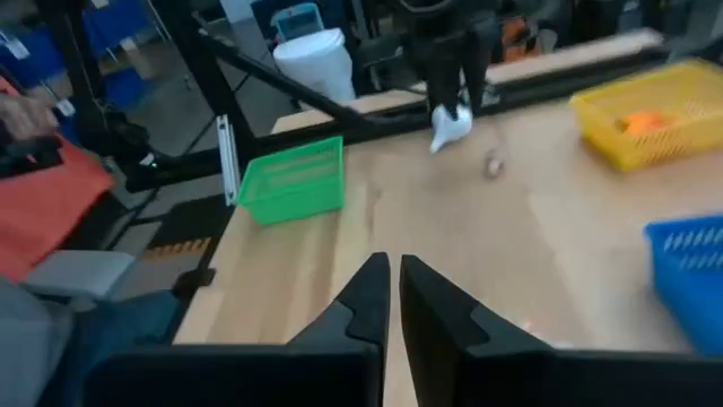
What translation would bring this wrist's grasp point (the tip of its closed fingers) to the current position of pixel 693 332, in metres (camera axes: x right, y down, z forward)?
(0.233, 0.076, 0.159)

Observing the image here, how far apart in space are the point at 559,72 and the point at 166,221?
2244mm

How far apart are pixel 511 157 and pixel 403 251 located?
8.27 inches

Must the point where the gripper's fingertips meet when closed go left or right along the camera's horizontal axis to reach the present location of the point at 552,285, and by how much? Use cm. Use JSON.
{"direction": "right", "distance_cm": 16.7}

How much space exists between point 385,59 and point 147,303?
435mm

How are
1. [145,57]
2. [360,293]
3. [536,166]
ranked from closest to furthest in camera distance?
1. [360,293]
2. [536,166]
3. [145,57]

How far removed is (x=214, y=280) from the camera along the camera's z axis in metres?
0.473

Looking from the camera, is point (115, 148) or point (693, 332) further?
point (115, 148)

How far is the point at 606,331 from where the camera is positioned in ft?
0.973

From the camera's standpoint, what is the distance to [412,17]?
13.11 inches

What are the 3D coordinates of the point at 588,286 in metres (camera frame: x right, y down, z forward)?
(0.204, 0.074, 0.330)

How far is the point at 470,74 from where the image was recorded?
366mm

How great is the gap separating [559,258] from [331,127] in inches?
17.34

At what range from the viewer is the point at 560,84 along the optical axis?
0.580 m

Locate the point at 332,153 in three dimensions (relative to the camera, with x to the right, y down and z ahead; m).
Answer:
(-0.048, -0.081, 0.568)

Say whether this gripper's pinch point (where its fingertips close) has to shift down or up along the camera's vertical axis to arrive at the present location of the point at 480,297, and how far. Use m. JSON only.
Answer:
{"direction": "down", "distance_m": 0.070}

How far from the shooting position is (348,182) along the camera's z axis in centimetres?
56.1

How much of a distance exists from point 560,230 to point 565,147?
15.6 centimetres

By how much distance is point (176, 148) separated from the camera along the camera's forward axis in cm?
299.9

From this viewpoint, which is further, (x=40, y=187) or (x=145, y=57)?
(x=145, y=57)

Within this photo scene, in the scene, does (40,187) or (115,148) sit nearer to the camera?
(115,148)

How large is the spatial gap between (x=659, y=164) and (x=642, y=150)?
37mm

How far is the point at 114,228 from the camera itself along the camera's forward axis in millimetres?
2312

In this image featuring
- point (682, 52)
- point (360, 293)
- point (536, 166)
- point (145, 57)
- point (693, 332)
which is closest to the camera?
point (360, 293)

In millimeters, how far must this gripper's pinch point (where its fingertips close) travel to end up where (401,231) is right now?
343

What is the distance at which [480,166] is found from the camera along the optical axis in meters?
0.503

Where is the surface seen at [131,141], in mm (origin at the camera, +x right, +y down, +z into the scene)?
(-432, -118, 677)
